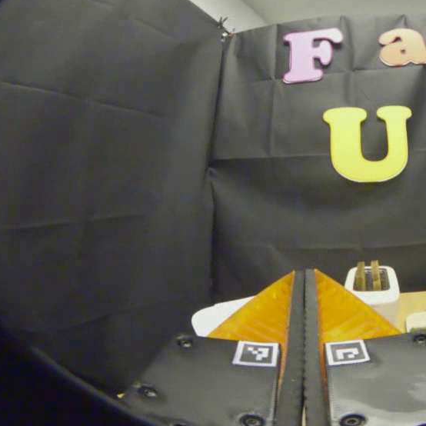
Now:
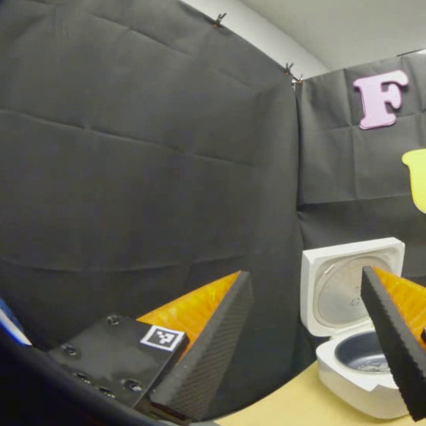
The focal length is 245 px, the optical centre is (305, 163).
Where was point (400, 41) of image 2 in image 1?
[347, 5]
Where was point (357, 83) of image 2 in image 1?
[288, 37]
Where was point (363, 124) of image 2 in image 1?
[286, 78]
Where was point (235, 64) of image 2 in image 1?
[160, 13]
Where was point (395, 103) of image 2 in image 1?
[324, 59]
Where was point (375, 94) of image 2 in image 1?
[305, 49]
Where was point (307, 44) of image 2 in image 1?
[255, 4]
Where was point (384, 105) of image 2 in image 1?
[312, 61]
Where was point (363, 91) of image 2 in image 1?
[292, 46]
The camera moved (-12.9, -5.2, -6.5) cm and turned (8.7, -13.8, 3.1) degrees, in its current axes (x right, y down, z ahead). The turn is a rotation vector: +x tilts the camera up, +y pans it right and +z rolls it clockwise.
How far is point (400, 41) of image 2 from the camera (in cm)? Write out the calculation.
Match in image 1: (347, 5)
Lens distortion: too large to triangulate
Depth ≈ 253.7 cm
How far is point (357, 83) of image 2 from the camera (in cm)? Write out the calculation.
Match in image 1: (288, 37)
Lens distortion: too large to triangulate
Depth ≈ 124.7 cm
